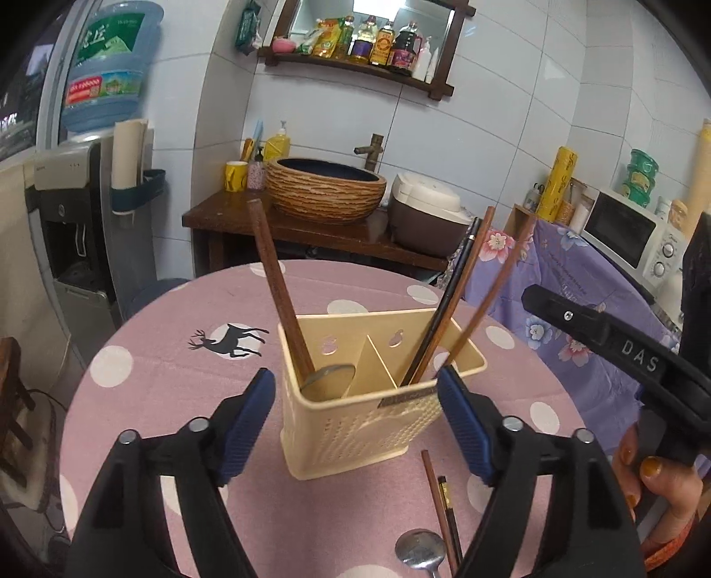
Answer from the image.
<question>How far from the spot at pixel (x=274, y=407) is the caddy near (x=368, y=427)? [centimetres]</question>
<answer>They're about 14.9 centimeters apart.</answer>
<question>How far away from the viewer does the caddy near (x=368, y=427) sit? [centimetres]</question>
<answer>That's 17.0 centimeters.</answer>
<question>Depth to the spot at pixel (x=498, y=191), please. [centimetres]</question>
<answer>It's roughly 108.0 centimeters from the lens.</answer>
